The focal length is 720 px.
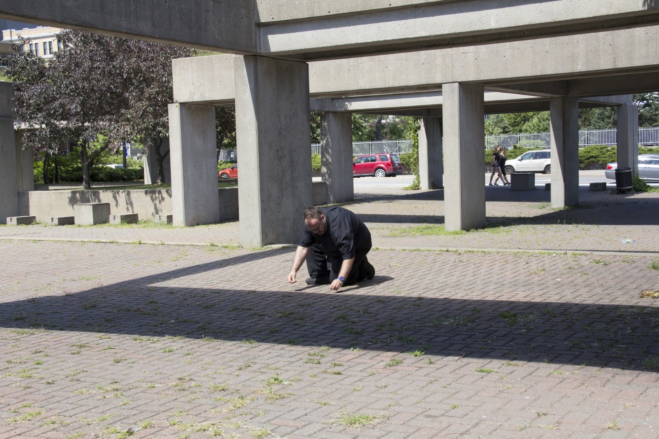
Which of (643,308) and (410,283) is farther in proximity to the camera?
(410,283)

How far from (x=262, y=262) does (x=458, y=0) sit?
16.3 feet

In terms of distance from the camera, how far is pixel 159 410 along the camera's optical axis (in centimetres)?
488

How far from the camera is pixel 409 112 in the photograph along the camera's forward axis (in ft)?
88.9

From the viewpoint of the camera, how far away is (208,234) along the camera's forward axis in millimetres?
15992

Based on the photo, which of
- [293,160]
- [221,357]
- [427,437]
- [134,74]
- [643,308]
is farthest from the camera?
[134,74]

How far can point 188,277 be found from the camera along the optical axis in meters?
10.3

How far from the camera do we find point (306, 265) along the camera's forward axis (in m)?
9.57

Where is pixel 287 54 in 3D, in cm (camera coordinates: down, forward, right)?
(-287, 1253, -74)

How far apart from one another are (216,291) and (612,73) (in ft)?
32.3

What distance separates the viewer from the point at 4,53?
22.3 metres

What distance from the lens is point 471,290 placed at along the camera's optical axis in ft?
28.4

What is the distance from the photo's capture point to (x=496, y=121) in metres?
62.4

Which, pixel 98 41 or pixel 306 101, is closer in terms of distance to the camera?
pixel 306 101

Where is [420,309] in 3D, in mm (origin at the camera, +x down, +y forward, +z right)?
(969, 7746, 983)

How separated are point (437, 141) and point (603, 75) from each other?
1488 cm

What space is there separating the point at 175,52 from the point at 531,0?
475 inches

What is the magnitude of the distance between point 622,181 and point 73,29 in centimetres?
1995

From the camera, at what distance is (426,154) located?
30016 millimetres

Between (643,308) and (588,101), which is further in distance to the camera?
(588,101)

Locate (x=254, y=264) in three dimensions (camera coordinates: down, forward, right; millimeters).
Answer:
(704, 11258, -1175)

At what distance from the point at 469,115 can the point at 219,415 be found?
11.3m

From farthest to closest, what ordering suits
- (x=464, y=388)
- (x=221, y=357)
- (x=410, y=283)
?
(x=410, y=283), (x=221, y=357), (x=464, y=388)
